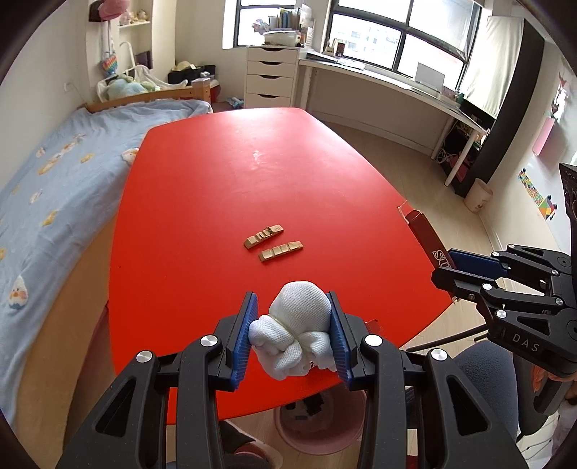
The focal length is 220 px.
| the surface at [445, 226] depth (from camera) | 1153mm |
| point-to-point distance the surface at [445, 226]–the surface at [364, 207] | 1155mm |
| est. distance the surface at [289, 328] to the surface at [330, 294] | 30mm |
| estimated depth of the surface at [330, 294] | 113mm |
